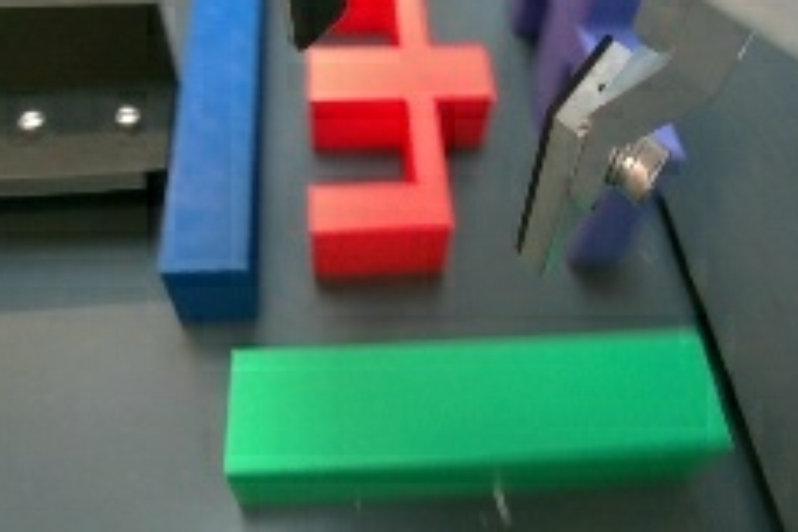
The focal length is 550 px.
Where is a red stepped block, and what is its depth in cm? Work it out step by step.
Position in the image: (414, 96)
Endpoints: (313, 117), (488, 117)
Size in pixels = 488 - 313 = 175 px
Real size: about 9.8 cm
Depth = focal length * real size / size in pixels = 550 * 9.8 / 175 = 30.8 cm
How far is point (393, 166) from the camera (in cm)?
31.1
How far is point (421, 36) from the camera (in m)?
0.315
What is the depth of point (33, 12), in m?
0.279
